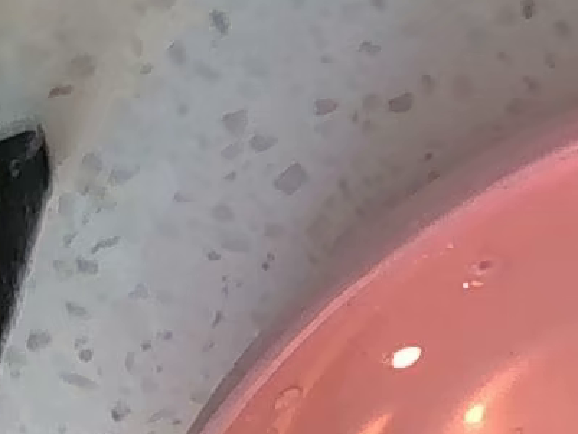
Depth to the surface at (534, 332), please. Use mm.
Around 156 mm.
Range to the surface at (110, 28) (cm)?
Its depth is about 12.6 cm.
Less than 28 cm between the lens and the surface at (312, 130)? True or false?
True
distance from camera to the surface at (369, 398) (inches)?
6.2 in.
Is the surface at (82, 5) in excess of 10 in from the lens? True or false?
False
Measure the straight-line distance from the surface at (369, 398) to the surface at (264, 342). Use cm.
Around 2.2 cm.
